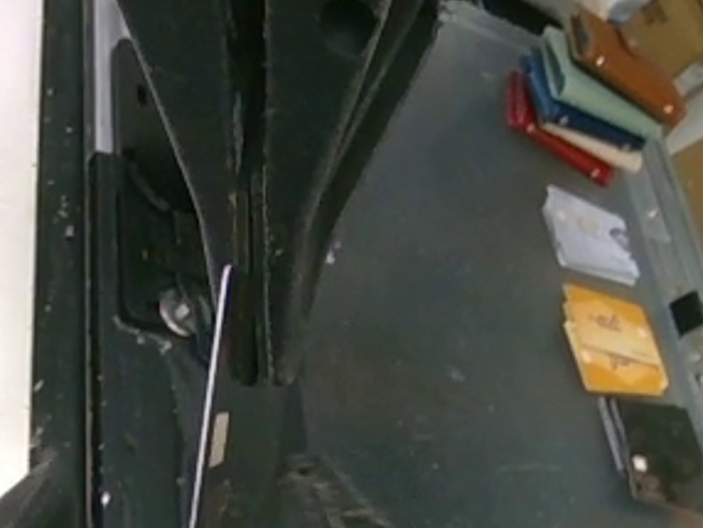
Estimate, in the real 3D scene, the distance from the spot at pixel <603, 99> to the spot at pixel <286, 195>. Give it in cm. Use a full sentence. -> Between the spot at pixel <603, 99> and the spot at pixel <286, 195>, the distance is 70 cm.
quick q: the spot at pixel <502, 165> under 200 cm from the cam? Reply YES or NO. -> YES.
In terms of depth, which comes first from the camera: the spot at pixel <286, 195> or the spot at pixel <546, 119>? Use a full sentence. -> From the camera's viewpoint, the closer of the spot at pixel <286, 195> and the spot at pixel <546, 119> is the spot at pixel <286, 195>.
How far away does the spot at pixel <387, 60> sit from the point where this was shot? Give it in cm. Use a full sentence. -> The spot at pixel <387, 60> is at a depth of 17 cm.
If you measured from the camera, how much farther would the spot at pixel <603, 99> be than the spot at pixel <244, 45>? Give it in cm. Use a full sentence. -> The depth gap between the spot at pixel <244, 45> and the farther spot at pixel <603, 99> is 67 cm.
Find the distance between the spot at pixel <401, 116> and the camera. Give it in cm. Use a full sentence. -> As far as I can tell, the spot at pixel <401, 116> is 74 cm from the camera.
